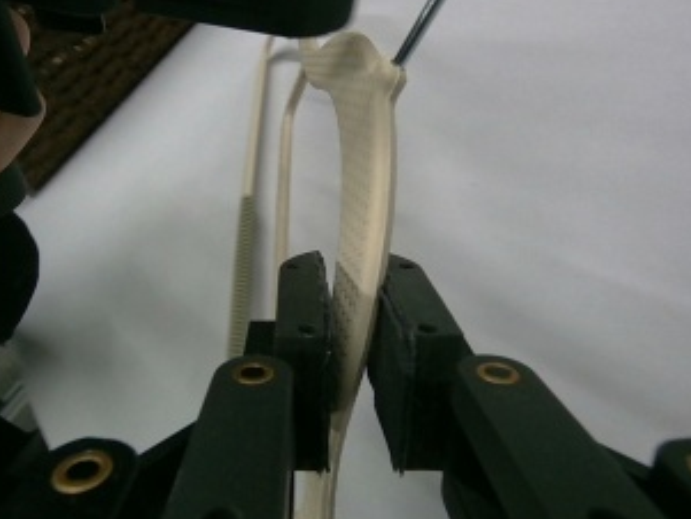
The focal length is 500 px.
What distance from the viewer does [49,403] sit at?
0.227 meters

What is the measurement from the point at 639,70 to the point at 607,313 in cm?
10.2

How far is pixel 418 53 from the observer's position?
10.02 inches

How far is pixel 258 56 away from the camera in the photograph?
32.6cm

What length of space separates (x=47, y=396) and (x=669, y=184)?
271 millimetres

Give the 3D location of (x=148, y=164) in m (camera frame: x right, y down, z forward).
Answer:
(-0.127, -0.061, 0.310)

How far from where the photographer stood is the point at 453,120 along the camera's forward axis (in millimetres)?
219

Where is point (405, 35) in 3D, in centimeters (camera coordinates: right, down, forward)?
(3.1, -11.8, 26.7)

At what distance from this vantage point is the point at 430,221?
194mm

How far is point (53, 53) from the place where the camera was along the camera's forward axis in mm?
331

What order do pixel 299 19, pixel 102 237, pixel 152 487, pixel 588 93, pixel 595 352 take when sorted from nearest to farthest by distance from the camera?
pixel 152 487
pixel 299 19
pixel 595 352
pixel 588 93
pixel 102 237

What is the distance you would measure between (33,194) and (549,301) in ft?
1.216

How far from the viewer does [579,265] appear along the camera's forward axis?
0.523 ft

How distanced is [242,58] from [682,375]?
0.302 m

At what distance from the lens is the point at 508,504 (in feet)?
0.178

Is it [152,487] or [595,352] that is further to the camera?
[595,352]

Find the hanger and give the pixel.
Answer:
(363, 127)

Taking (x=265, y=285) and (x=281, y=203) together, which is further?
(x=281, y=203)
